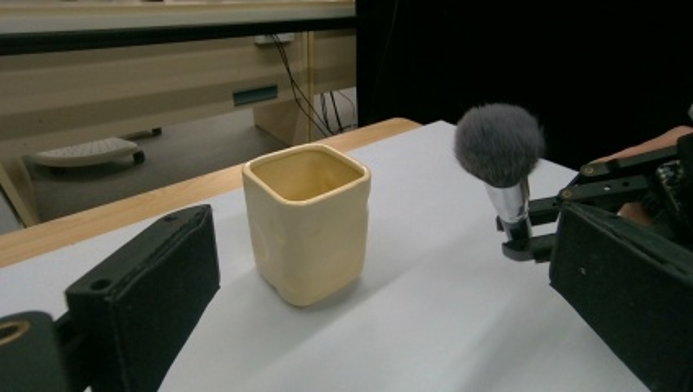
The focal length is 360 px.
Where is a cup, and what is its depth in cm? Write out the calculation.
Pixel: (306, 183)
Edge pixels: (301, 146), (323, 298)
Apparent span = sqrt((323 - 301)^2 + (298 - 146)^2) = 154 px
True span: about 13.3 cm
Distance from the camera = focal length * true span / apparent span = 360 * 13.3 / 154 = 31.1 cm
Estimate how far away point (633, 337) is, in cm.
6.8
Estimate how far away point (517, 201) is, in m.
0.182
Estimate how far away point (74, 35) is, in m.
0.848
